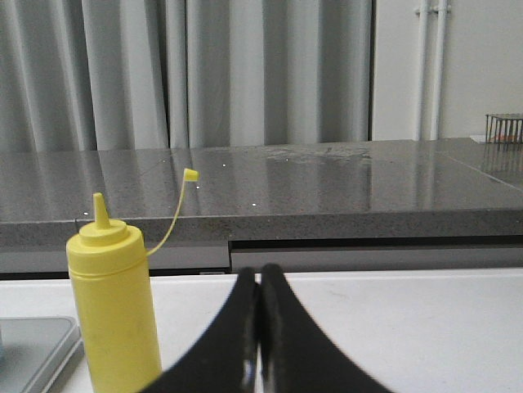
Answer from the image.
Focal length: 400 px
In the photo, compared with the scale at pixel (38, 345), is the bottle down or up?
Up.
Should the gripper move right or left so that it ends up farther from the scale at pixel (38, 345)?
Right.
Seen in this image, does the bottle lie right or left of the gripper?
Left.
